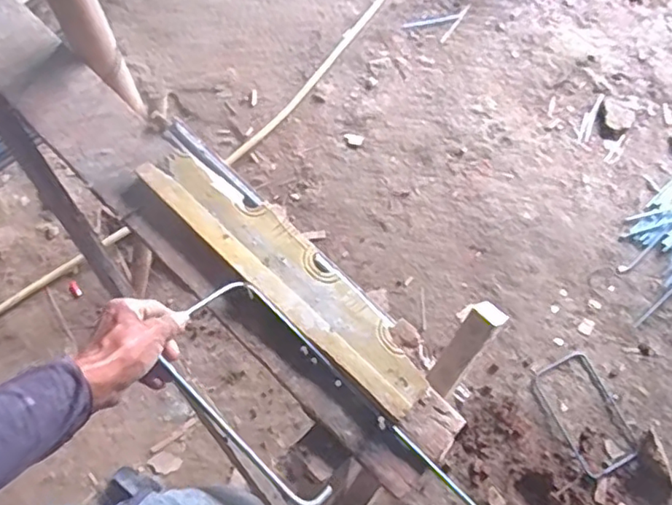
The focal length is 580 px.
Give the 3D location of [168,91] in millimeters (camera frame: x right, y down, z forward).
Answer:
(-518, -495, 1779)

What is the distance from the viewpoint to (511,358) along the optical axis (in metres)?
1.444

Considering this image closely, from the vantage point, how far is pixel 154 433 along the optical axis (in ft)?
4.643

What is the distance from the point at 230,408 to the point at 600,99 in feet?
4.600

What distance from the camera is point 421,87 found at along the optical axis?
1.734m

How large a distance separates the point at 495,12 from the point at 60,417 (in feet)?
5.828

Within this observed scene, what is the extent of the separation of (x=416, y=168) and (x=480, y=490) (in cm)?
84.9

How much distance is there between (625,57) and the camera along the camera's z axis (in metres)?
1.833

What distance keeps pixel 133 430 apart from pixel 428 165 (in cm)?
104.5

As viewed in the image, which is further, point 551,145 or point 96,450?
point 551,145

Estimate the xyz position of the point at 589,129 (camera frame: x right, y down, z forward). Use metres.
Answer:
(0.751, -0.364, 1.711)

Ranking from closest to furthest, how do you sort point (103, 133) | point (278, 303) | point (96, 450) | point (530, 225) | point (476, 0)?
point (278, 303) → point (103, 133) → point (96, 450) → point (530, 225) → point (476, 0)

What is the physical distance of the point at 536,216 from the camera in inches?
62.39

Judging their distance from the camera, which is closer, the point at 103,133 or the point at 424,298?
the point at 103,133

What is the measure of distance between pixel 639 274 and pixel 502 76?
687 millimetres

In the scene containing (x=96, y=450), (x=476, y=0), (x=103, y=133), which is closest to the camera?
(x=103, y=133)

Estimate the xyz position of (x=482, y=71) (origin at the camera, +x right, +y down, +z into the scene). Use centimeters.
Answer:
(43.9, -54.5, 173.5)

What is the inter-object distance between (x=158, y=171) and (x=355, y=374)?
1.187ft

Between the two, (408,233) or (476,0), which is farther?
(476,0)

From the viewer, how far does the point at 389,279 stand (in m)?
1.531

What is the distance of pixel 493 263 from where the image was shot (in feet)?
5.041

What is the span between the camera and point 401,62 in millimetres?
1782

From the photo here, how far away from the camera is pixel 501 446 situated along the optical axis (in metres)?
1.379
